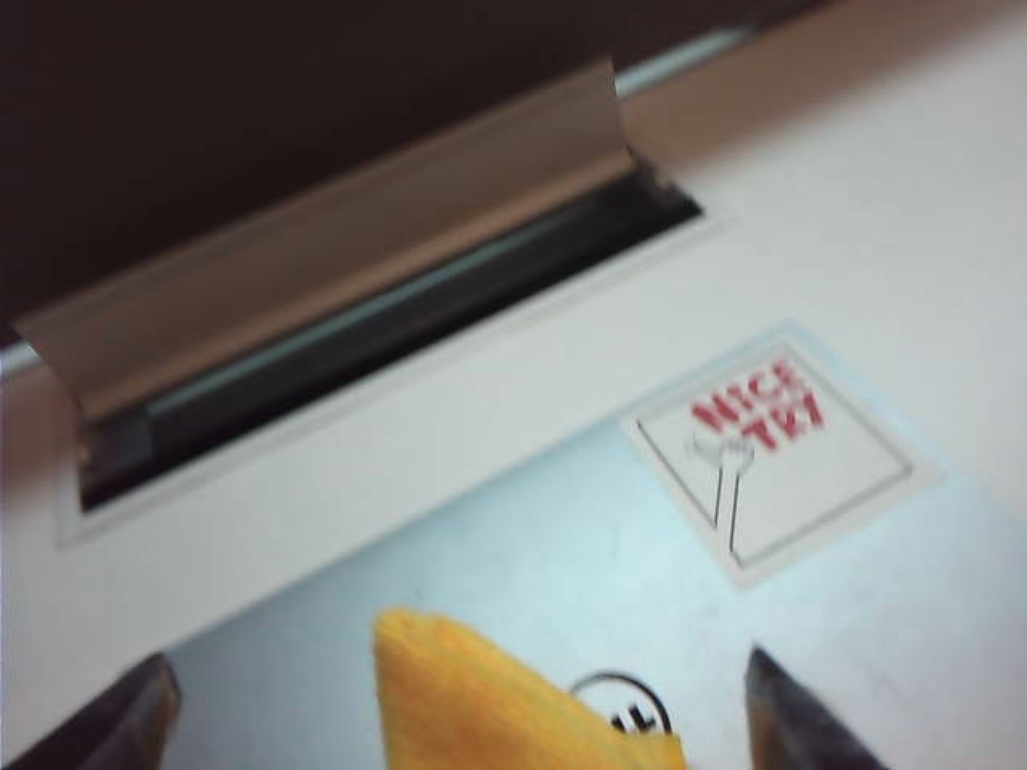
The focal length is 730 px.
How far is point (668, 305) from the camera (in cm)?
37.9
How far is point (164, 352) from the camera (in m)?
0.429
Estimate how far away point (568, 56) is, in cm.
45.8
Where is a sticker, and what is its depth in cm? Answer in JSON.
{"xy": [775, 461], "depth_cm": 28.9}
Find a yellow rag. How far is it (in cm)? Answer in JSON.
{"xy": [466, 706], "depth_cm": 19.3}
